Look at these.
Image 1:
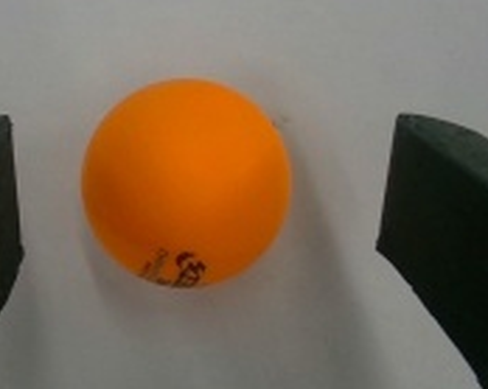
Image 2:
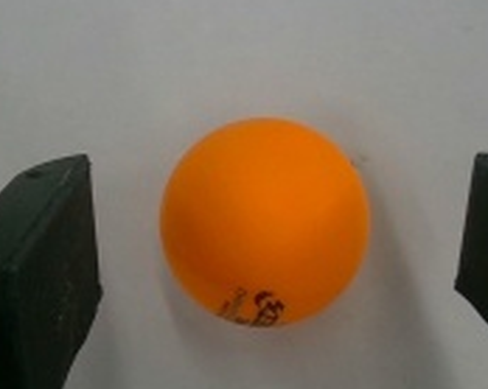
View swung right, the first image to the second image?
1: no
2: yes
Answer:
1
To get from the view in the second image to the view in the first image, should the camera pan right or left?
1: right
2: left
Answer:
1
